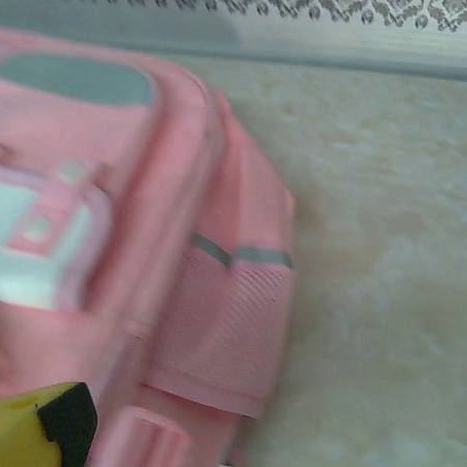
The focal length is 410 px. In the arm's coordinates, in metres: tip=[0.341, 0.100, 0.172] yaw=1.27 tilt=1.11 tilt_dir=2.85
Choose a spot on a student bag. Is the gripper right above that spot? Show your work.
Student bag: pixel (94, 236)
Spot straight below the gripper: below the picture
Gap right in the picture ≈ -0.091 m
Gap up in the picture ≈ 0.090 m
Picture right, in the arm's axes = (cos(yaw), sin(yaw)) = (cos(1.27), sin(1.27)) = (0.296, 0.955)
Picture up, in the arm's axes = (-sin(yaw), cos(yaw)) = (-0.955, 0.296)
Move = gap right × picture right + gap up × picture up = -0.091 × (0.296, 0.955) + 0.090 × (-0.955, 0.296) = (-0.113, -0.060) m
Target = tip + move = (0.341, 0.100) + (-0.113, -0.060) = (0.228, 0.040) m
Length of the move = √((-0.113)² + (-0.060)²) = 0.128 m
Lined up (within 0.02 m)? 0.128 ≥ 0.02, so no
